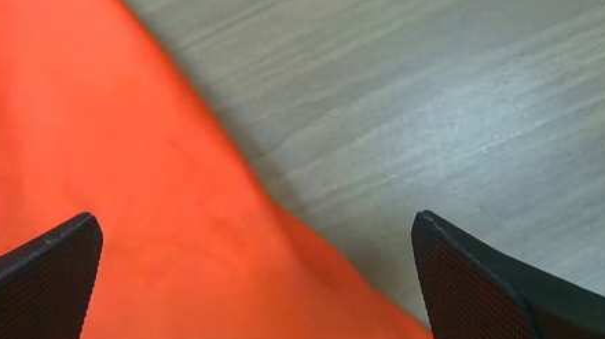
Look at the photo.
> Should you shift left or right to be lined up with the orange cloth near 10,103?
Left
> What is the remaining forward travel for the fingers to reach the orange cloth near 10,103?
0.125 metres
